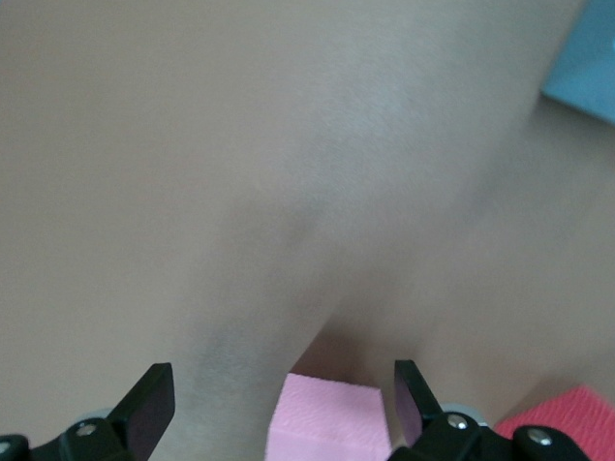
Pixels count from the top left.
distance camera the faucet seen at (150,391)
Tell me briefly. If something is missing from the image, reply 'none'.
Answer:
none
At which pixel can you see a loose pink block, and how far away, in cm? If something is missing from the image, reply 'none'.
Answer:
(322,419), 20.1 centimeters
